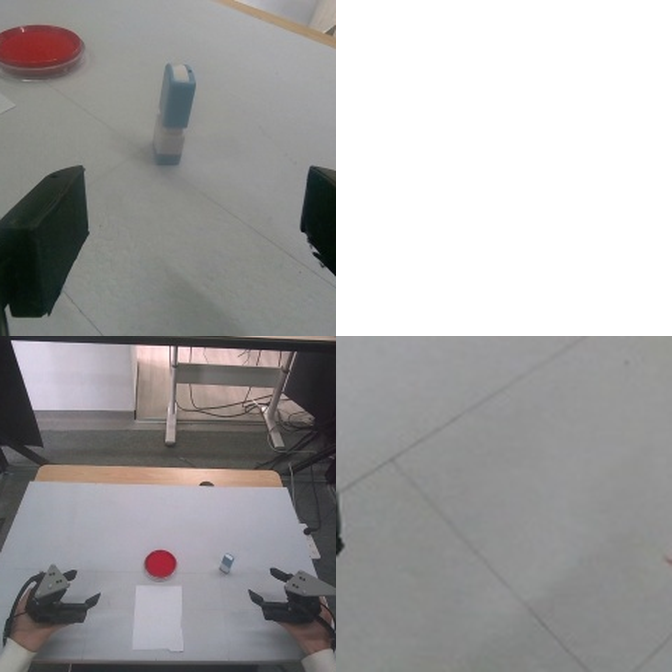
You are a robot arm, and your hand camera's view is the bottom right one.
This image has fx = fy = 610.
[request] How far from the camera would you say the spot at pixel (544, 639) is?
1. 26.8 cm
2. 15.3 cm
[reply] 2.
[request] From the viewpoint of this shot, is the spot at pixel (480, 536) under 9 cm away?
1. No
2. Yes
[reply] 1.
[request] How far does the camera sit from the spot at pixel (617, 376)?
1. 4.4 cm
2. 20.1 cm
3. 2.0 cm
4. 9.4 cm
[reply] 2.
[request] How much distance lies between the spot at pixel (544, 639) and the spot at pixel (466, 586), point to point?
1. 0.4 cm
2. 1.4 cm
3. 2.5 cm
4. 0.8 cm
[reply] 3.
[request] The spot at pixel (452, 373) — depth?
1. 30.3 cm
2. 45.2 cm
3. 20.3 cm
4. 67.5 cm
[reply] 3.
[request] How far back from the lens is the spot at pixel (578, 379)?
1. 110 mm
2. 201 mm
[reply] 2.
